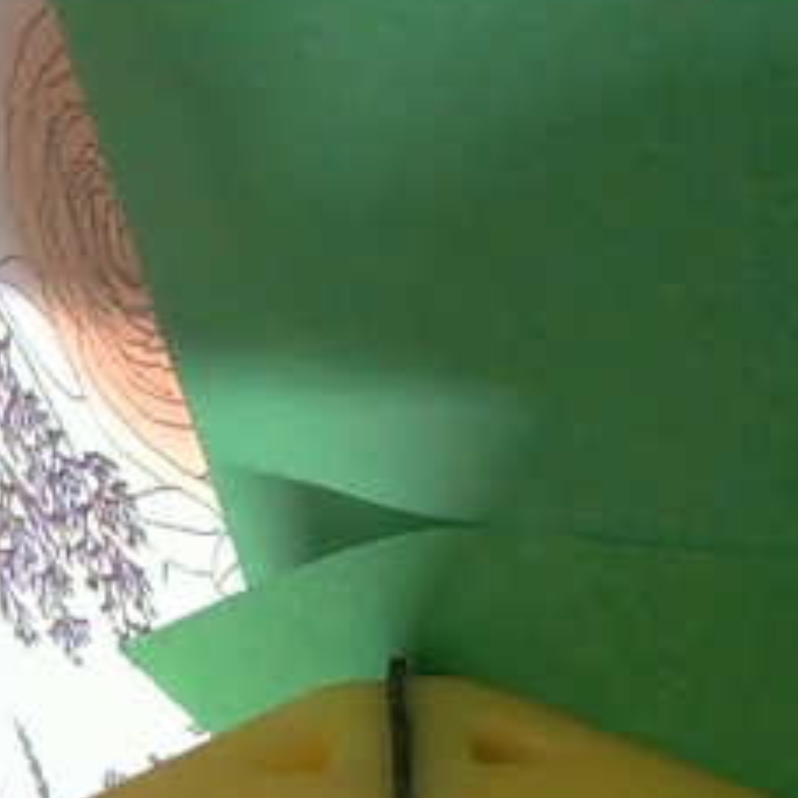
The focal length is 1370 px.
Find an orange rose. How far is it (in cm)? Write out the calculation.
Location: (78, 246)
Edge pixels: (15, 56), (145, 444)
Size in pixels = sqrt((145 - 15)**2 + (444 - 56)**2) = 409 px
Physical size ~ 3.3 cm
Distance = focal length * physical size / size in pixels = 1370 * 3.3 / 409 = 11.1 cm
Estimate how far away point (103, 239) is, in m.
0.107
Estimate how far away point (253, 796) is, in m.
0.073
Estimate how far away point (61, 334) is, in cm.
11.8
